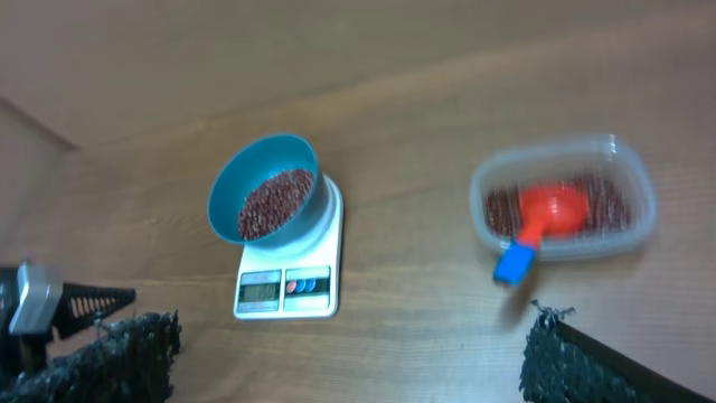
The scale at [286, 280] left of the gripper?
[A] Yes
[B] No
[A]
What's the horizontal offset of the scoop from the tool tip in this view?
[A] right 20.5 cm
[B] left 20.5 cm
[A]
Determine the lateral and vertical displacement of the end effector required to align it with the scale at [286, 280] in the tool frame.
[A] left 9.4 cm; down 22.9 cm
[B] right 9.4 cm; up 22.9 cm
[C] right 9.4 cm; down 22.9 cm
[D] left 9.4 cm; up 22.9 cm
[A]
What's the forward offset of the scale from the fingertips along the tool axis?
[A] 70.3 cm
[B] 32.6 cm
[B]
